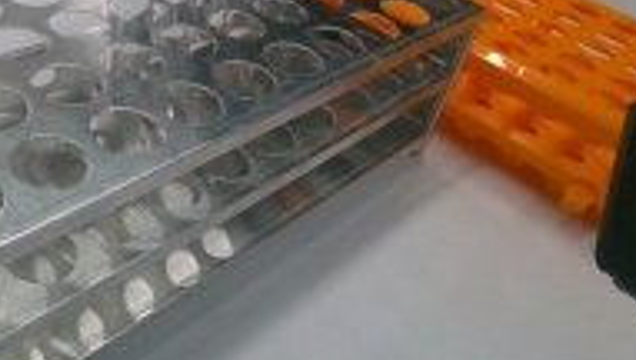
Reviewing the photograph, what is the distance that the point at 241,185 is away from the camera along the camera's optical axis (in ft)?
0.69

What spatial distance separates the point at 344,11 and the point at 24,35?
0.375 ft

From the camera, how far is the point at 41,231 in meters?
0.14

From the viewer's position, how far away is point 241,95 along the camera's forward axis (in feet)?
0.66

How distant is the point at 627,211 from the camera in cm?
9.8

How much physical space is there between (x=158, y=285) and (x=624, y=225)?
0.453ft

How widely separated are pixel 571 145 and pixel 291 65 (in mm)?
157

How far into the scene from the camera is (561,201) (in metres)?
0.34

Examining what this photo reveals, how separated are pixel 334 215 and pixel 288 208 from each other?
0.04m

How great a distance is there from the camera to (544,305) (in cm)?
28.6

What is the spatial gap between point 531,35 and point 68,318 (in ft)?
0.85

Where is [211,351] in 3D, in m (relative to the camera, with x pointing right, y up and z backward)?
(-0.033, -0.052, -0.221)

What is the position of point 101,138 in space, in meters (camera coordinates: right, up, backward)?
(-0.052, 0.010, -0.169)

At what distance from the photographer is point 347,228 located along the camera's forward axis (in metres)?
0.29

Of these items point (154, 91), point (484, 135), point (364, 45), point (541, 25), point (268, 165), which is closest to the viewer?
point (154, 91)

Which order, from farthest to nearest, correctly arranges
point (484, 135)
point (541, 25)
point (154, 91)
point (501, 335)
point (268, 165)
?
point (541, 25), point (484, 135), point (501, 335), point (268, 165), point (154, 91)

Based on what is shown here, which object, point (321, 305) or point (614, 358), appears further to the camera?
point (614, 358)

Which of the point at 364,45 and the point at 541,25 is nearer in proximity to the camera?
the point at 364,45

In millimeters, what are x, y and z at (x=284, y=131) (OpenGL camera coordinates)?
(-11, 15, -223)

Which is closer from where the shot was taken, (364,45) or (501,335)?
(364,45)

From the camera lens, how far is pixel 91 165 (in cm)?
16.1

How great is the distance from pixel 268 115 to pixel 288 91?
1.6cm

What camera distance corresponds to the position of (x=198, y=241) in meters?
0.22
